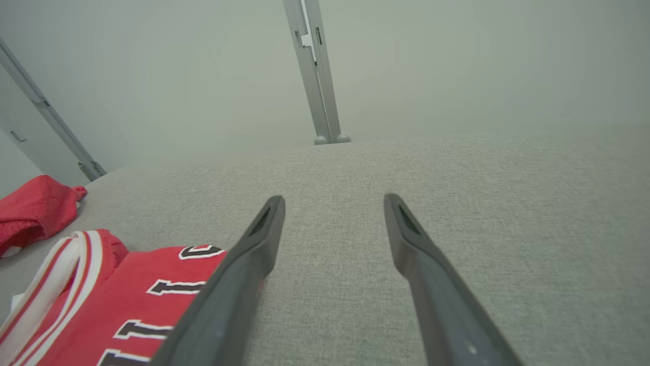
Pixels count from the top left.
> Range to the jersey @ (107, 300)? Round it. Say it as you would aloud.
seven inches
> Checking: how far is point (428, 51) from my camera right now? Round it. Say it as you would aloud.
twenty-one inches
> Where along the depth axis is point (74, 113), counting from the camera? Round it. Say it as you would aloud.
thirty-four inches
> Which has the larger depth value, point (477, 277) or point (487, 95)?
point (487, 95)
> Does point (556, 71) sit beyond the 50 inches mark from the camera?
nope
